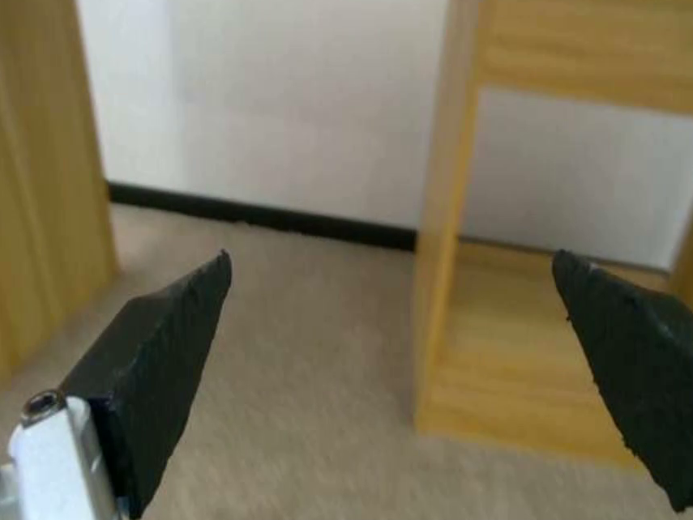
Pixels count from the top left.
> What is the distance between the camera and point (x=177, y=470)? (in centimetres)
I'd estimate 51.4 cm.
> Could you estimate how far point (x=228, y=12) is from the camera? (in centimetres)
I'd estimate 91.1 cm.
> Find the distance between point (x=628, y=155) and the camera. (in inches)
Around 36.8 in.
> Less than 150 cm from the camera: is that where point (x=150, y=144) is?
Yes.
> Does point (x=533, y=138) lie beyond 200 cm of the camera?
No.
